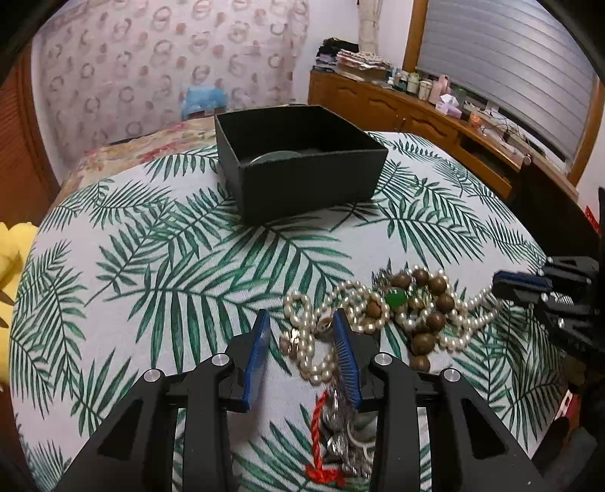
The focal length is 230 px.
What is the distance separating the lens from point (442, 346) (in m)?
0.13

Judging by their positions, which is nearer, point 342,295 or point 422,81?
point 342,295

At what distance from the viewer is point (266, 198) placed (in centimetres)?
16.2

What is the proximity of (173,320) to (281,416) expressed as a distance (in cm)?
8.6

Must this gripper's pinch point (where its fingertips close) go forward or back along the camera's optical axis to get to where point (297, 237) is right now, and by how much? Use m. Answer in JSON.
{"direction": "forward", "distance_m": 0.047}

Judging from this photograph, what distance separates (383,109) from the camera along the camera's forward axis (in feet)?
4.04

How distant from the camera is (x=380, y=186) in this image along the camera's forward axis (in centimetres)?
23.7

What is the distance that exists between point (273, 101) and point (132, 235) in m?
2.08

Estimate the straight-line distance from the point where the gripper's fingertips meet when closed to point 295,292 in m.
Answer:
0.02

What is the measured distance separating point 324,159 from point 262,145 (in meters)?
0.12

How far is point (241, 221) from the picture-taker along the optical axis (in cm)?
18.2

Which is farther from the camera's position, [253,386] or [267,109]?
[267,109]

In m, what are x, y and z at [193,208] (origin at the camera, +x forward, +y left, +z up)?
(0.188, 0.096, 0.044)

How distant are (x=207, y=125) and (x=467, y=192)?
1.22 meters

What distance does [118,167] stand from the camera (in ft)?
2.49

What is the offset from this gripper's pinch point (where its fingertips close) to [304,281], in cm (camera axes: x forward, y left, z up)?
(2.3, -0.2, 1.9)

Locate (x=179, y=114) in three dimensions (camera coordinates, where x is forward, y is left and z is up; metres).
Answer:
(1.445, 1.004, 1.172)

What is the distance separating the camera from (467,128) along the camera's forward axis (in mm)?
863

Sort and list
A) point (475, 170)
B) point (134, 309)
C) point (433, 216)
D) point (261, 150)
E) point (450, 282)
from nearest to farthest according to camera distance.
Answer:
point (134, 309) < point (450, 282) < point (433, 216) < point (261, 150) < point (475, 170)

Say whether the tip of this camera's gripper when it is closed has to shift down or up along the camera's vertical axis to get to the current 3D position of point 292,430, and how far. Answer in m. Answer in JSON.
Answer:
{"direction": "down", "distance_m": 0.054}

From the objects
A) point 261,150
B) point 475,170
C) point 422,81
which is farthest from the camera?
point 422,81

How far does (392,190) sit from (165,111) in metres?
1.98

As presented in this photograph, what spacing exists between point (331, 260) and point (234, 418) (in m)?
0.12

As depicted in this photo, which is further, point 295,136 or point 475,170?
point 475,170

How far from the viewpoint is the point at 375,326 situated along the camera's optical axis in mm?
123

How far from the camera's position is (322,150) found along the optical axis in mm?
261

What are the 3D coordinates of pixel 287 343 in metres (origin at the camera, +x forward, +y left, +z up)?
(0.124, 0.008, -0.048)
